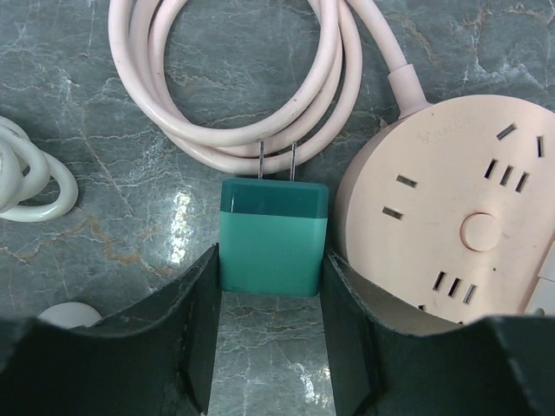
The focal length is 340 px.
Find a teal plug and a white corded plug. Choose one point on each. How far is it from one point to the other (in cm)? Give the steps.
Teal plug: pixel (272, 220), depth ≈ 12.9 cm
White corded plug: pixel (20, 153), depth ≈ 12.7 cm
Offset in the image plane ≈ 9.8 cm
Depth offset = 12.9 − 12.7 = 0.2 cm
Straight-line distance = √(offset in the image plane² + depth offset²) = √(9.8² + 0.2²) = 9.8 cm
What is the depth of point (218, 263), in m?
0.133
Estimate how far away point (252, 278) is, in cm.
13.2
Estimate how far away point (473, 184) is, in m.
0.123
